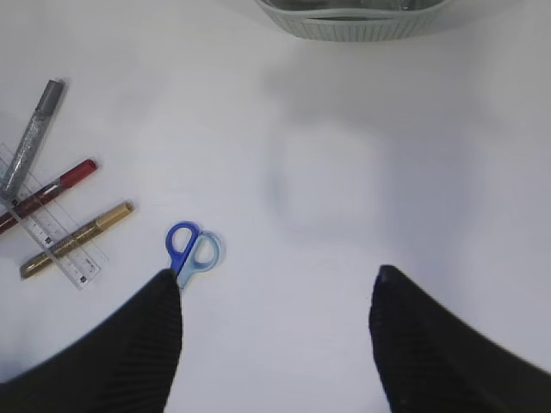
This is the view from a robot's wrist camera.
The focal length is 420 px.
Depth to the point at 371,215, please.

35.7 cm

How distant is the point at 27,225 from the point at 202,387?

22.5 cm

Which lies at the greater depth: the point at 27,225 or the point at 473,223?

the point at 27,225

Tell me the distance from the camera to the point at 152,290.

10.3 cm

